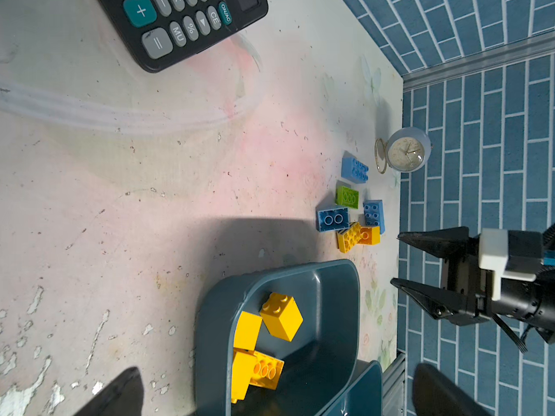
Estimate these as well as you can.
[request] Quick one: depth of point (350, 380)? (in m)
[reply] 0.378 m
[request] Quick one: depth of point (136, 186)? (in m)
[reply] 0.225 m
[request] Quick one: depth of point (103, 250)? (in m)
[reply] 0.208 m
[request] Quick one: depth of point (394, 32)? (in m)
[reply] 0.636 m
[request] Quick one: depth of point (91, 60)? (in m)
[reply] 0.201 m
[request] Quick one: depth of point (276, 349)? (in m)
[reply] 0.358 m
